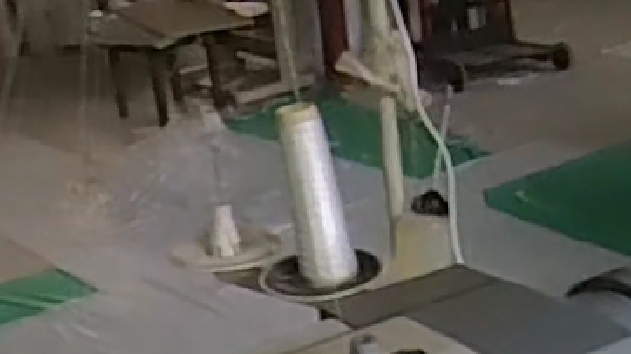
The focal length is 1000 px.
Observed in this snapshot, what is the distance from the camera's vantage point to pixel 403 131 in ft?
2.813

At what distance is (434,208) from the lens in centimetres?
87.1

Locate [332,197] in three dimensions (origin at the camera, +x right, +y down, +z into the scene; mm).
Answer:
(15, 20, 941)

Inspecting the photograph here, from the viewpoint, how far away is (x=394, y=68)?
2.750 feet

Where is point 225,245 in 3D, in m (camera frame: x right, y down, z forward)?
(-0.094, 0.072, 1.053)

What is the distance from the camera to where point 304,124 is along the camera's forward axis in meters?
0.915

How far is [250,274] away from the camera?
105.0 cm

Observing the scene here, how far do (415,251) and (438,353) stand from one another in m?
0.323

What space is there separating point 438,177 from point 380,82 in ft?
0.321

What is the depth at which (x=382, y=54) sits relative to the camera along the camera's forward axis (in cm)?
83.3

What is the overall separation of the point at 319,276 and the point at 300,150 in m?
0.122

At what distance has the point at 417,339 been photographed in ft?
1.864

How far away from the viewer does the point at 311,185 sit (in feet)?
3.041

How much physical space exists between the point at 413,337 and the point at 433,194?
0.316 meters

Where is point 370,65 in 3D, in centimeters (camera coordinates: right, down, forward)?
(4.5, -9.2, 84.2)

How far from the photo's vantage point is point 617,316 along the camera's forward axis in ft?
2.052
